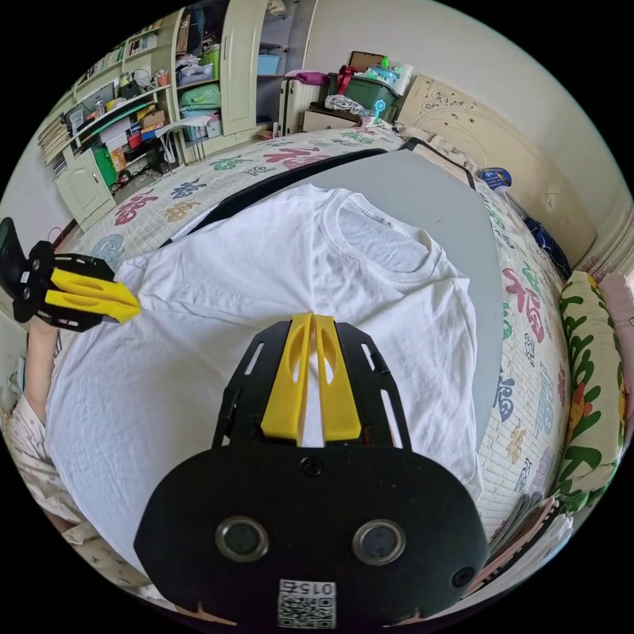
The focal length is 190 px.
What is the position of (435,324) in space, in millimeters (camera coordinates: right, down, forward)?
(240, 13, 346)

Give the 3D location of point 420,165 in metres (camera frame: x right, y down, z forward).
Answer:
(0.721, -1.042, 0.965)

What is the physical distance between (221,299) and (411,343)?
355 millimetres

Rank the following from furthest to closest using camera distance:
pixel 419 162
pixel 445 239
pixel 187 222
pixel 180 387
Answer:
pixel 419 162, pixel 445 239, pixel 187 222, pixel 180 387

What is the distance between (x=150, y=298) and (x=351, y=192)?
1.930 ft

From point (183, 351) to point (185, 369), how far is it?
0.105 ft

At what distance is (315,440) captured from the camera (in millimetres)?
248

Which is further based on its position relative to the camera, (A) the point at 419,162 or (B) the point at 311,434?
(A) the point at 419,162

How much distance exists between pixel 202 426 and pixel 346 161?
1070 millimetres

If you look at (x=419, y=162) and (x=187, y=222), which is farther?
(x=419, y=162)

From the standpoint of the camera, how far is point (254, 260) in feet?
1.201

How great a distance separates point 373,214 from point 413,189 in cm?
42.2

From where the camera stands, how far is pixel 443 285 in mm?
380

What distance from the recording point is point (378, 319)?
0.340 metres

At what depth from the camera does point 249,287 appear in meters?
0.337

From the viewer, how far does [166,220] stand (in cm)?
42.6

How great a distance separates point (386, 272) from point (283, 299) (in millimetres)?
235

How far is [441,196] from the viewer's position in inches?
28.92

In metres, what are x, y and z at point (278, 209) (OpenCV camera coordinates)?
(-0.095, -0.267, 0.428)

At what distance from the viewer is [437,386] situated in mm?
290

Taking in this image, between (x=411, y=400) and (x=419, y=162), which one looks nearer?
(x=411, y=400)

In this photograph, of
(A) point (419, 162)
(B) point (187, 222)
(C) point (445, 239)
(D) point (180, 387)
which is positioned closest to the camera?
(D) point (180, 387)

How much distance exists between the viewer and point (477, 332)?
0.393 metres
